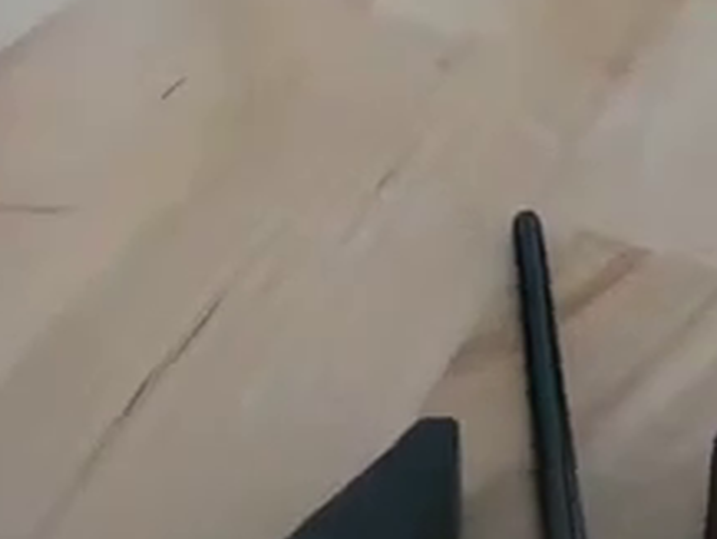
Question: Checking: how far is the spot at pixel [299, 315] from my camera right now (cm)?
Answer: Estimated at 12.3 centimetres.

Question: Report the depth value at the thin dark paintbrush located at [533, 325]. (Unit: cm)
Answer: The thin dark paintbrush located at [533, 325] sits about 11.7 centimetres away.

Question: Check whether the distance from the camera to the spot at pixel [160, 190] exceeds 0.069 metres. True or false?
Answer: true

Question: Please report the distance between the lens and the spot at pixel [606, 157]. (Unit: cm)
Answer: It's 13.8 centimetres away.

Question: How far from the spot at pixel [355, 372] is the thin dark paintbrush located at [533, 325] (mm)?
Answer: About 20 millimetres apart.

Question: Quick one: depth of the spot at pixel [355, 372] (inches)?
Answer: Roughly 4.6 inches.

